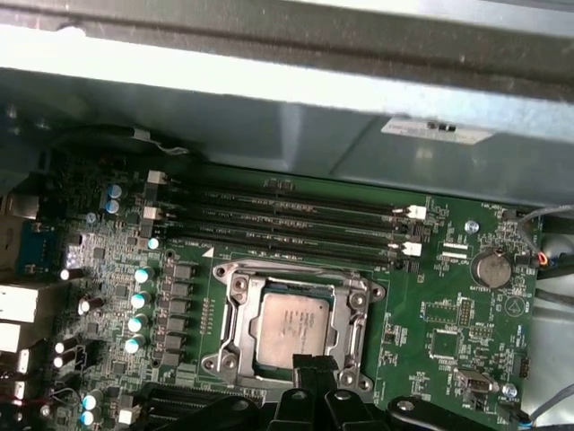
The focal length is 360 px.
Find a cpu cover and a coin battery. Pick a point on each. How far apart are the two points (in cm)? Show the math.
Cpu cover: at (354, 335), depth: about 20.5 cm
Coin battery: at (492, 268), depth: about 20.7 cm
Offset in the image plane: about 9.1 cm
Depth offset = 20.7 - 20.5 = 0.2 cm
Straight-line distance = sqrt(offset in the image plane^2 + depth offset^2) = sqrt(9.1^2 + 0.2^2) = 9.1 cm
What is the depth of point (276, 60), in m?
0.065
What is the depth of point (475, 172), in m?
0.152
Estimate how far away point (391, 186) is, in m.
0.211
